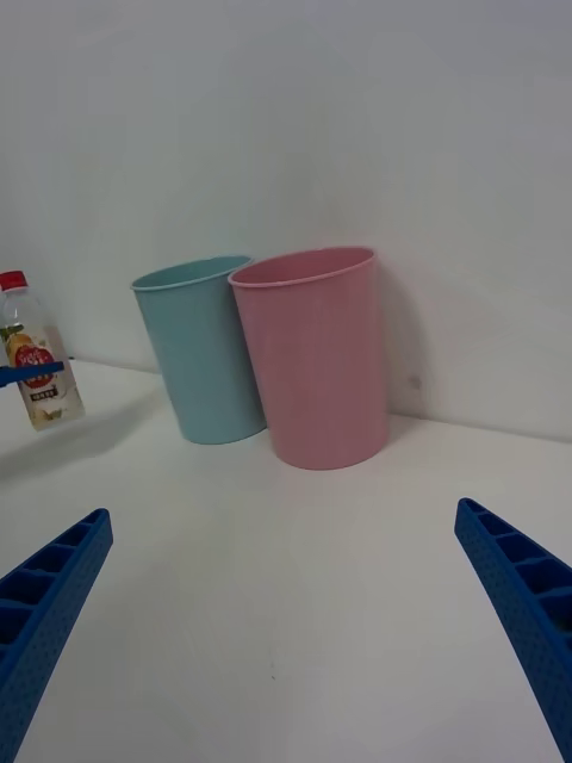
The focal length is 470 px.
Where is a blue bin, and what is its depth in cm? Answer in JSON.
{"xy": [201, 345], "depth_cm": 57.0}
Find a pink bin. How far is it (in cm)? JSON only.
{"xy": [312, 351], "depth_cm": 47.3}
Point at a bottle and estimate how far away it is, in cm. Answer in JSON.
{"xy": [36, 360], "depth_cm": 63.0}
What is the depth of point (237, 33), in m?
0.53
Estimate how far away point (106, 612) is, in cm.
40.6
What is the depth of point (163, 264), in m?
0.76
